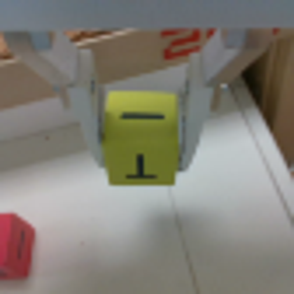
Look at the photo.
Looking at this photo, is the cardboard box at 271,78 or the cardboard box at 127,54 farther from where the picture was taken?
The cardboard box at 271,78.
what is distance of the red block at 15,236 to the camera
Roughly 23.7 cm.
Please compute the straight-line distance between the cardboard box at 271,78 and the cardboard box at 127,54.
Roughly 13.3 cm.
